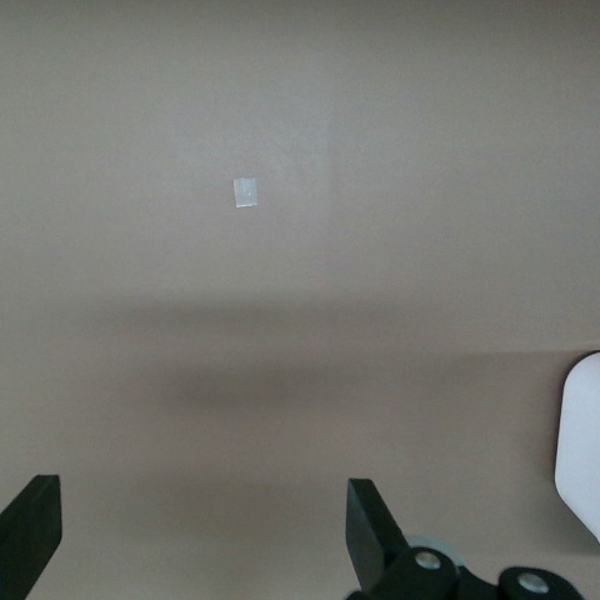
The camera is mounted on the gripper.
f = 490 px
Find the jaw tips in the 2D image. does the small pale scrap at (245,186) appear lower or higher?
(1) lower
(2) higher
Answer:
(2) higher
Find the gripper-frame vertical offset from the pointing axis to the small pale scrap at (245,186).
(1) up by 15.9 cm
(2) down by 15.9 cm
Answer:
(1) up by 15.9 cm
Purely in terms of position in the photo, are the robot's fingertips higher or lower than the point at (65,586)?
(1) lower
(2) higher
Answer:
(2) higher
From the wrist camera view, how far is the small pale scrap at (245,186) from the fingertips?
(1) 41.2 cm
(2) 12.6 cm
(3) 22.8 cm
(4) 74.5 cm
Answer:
(1) 41.2 cm
